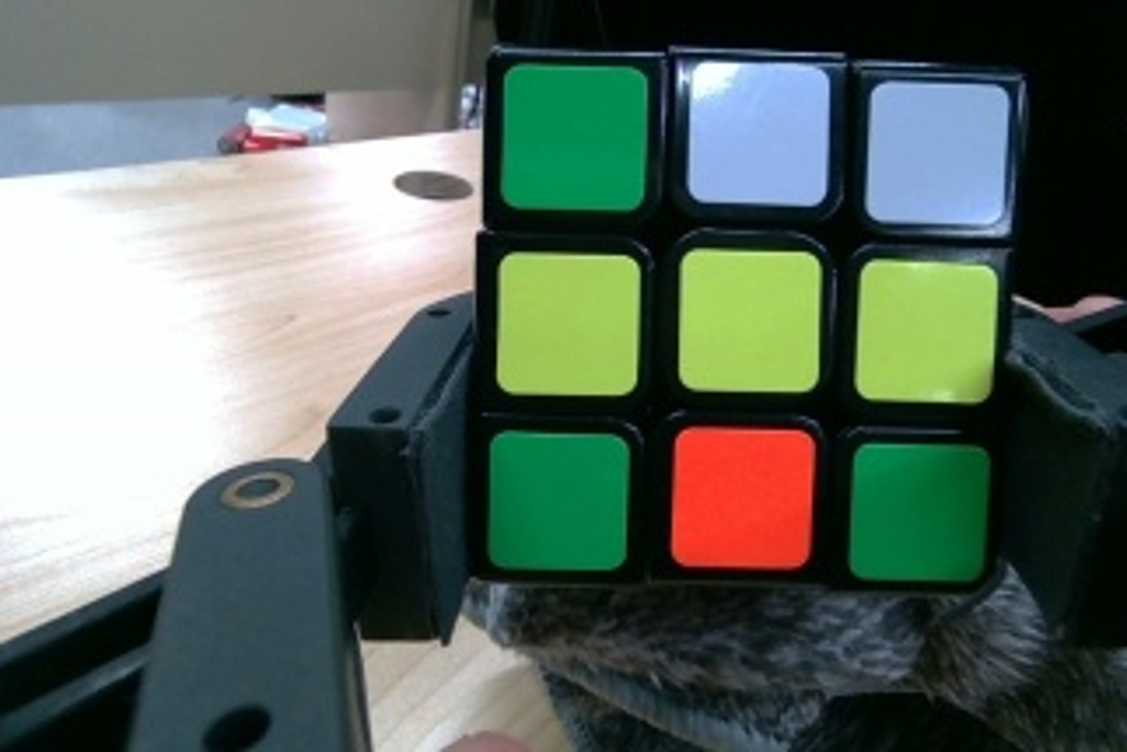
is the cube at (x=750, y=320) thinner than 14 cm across Yes
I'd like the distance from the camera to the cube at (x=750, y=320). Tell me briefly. Around 8.4 cm.
